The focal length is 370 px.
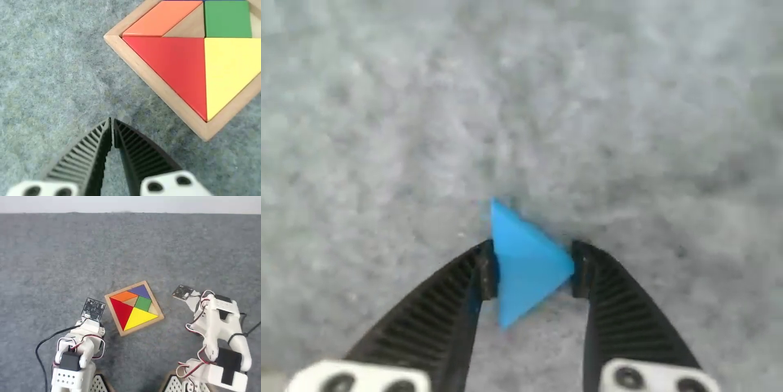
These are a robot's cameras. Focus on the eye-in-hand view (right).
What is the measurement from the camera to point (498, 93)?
10.4 centimetres

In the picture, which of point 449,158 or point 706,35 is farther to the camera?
point 449,158

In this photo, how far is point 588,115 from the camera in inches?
4.11

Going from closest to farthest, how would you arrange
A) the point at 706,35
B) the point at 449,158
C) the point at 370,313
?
the point at 706,35, the point at 449,158, the point at 370,313

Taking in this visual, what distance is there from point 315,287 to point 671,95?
140 mm

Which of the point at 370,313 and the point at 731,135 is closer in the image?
the point at 731,135

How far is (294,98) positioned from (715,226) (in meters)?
0.134

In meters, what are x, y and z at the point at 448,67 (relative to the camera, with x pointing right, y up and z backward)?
(-0.019, 0.034, -0.102)

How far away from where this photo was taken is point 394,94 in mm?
107

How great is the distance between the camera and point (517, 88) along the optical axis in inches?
4.04

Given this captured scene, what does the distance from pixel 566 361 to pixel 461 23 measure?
0.422 feet

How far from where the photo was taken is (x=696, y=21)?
92mm

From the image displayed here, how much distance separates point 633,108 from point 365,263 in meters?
0.105

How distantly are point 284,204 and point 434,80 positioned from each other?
0.227 ft

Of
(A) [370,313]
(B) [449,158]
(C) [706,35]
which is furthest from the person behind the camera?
(A) [370,313]

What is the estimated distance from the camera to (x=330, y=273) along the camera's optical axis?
0.137 meters

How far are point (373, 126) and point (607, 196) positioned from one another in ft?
0.244

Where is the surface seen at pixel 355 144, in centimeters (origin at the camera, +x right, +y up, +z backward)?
(-5.0, 1.4, -11.5)

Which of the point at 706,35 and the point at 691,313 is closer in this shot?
the point at 706,35

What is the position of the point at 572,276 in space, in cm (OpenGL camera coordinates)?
(1.9, -2.9, -12.7)

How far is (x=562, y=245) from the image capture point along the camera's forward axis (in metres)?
0.126

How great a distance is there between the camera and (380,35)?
3.94 inches

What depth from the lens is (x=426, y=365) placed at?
80 mm
